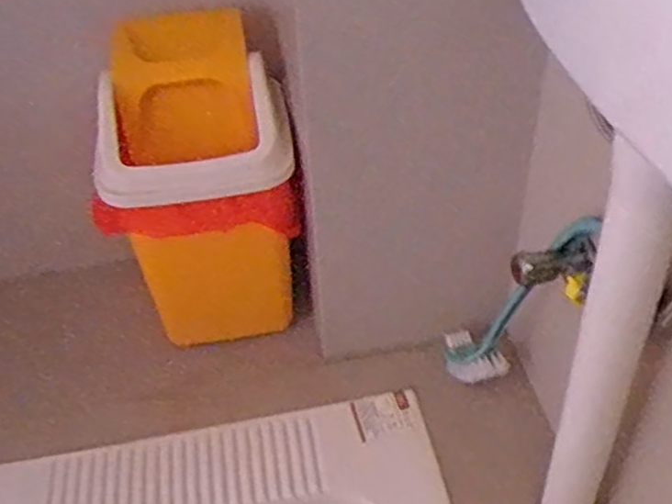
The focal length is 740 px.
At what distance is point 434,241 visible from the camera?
3.118 feet

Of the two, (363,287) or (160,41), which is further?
(363,287)

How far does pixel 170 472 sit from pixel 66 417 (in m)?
0.20

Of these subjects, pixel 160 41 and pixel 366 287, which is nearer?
pixel 160 41

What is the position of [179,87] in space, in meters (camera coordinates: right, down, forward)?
(-0.179, -0.188, 0.847)

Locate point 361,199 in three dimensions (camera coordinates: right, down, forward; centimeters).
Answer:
(3.2, -6.6, 92.8)

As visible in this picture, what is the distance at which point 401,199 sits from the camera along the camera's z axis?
93.3 centimetres

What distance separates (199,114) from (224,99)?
0.04 meters

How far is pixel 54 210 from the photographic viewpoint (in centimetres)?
82.8

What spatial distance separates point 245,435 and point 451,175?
417 millimetres

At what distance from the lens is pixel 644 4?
0.45 metres

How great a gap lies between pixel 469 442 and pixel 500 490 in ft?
0.22

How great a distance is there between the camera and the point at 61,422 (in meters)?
1.00

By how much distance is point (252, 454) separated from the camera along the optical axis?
3.006ft

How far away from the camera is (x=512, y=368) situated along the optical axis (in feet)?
2.96

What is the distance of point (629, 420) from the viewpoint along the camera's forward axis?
0.68 metres

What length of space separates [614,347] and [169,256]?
534mm

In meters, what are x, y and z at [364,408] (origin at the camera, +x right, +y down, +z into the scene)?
(0.037, 0.199, 0.941)

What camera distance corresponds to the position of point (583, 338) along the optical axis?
1.930ft

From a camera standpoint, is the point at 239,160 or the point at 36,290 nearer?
the point at 239,160

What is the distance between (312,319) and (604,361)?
1.632 ft
